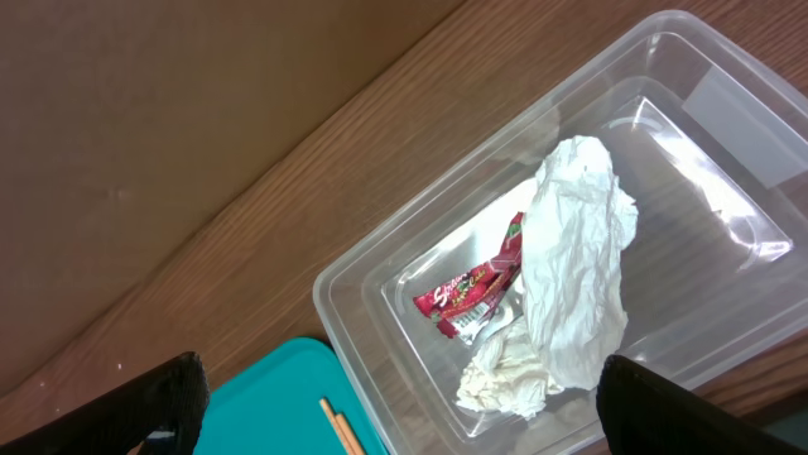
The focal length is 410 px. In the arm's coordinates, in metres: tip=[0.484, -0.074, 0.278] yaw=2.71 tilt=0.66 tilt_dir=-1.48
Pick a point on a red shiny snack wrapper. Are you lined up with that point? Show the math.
Red shiny snack wrapper: at (475, 290)
Going straight down, the gripper lands at: (517, 307)
Error right in the picture ≈ -0.030 m
Error up in the picture ≈ 0.015 m
Picture right, in the arm's axes = (cos(yaw), sin(yaw)) = (cos(2.71), sin(2.71)) = (-0.908, 0.418)
Picture up, in the arm's axes = (-sin(yaw), cos(yaw)) = (-0.418, -0.908)
Move = error right × picture right + error up × picture up = -0.030 × (-0.908, 0.418) + 0.015 × (-0.418, -0.908) = (0.021, -0.026) m
New position = tip + move = (0.484, -0.074) + (0.021, -0.026) = (0.505, -0.100) m
Distance to move = √(0.021² + (-0.026)²) = 0.033 m
Lined up (within 0.02 m)? 0.033 ≥ 0.02, so no
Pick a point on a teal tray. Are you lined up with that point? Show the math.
Teal tray: at (265, 417)
Going straight down, the gripper lands at: (517, 307)
Error right in the picture ≈ -0.266 m
Error up in the picture ≈ -0.127 m
Picture right, in the arm's axes = (cos(yaw), sin(yaw)) = (cos(2.71), sin(2.71)) = (-0.908, 0.418)
Picture up, in the arm's axes = (-sin(yaw), cos(yaw)) = (-0.418, -0.908)
Move = error right × picture right + error up × picture up = -0.266 × (-0.908, 0.418) + (-0.127) × (-0.418, -0.908) = (0.295, 0.004) m
New position = tip + move = (0.484, -0.074) + (0.295, 0.004) = (0.779, -0.070) m
Distance to move = √(0.295² + 0.004²) = 0.295 m
Lined up (within 0.02 m)? 0.295 ≥ 0.02, so no
